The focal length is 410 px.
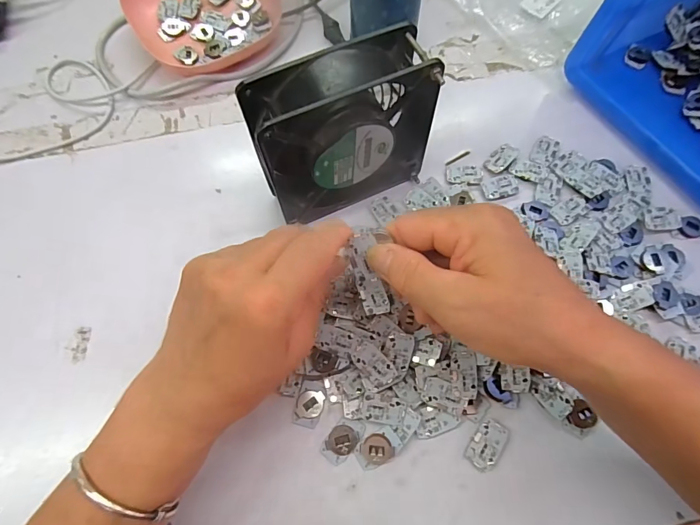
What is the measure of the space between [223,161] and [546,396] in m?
0.311

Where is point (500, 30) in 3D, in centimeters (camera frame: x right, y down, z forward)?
(14.7, -22.7, 40.2)

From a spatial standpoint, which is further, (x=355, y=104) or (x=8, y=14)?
(x=8, y=14)

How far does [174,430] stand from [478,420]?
0.612ft

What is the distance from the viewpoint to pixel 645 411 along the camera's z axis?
0.613ft

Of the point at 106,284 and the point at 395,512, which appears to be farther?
the point at 106,284

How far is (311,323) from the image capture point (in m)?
0.221

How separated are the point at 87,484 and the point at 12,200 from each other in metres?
0.270

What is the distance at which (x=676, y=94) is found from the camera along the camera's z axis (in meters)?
0.340

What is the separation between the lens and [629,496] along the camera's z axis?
0.848 feet

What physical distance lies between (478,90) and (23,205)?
41.1 centimetres

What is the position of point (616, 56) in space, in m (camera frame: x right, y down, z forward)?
(0.236, -0.182, 0.364)

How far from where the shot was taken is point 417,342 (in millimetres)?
274

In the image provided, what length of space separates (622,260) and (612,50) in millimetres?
191

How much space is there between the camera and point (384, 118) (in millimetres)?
266

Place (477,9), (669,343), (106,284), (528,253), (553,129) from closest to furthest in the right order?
(528,253) → (669,343) → (106,284) → (553,129) → (477,9)

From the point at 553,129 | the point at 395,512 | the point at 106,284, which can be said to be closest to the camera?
the point at 395,512

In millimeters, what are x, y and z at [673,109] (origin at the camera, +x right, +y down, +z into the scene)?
(265, -125, 336)

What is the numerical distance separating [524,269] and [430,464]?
0.152m

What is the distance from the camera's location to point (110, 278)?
12.64 inches

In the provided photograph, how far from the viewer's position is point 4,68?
408 mm

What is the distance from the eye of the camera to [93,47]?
16.66 inches

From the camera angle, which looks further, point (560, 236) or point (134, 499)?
point (560, 236)
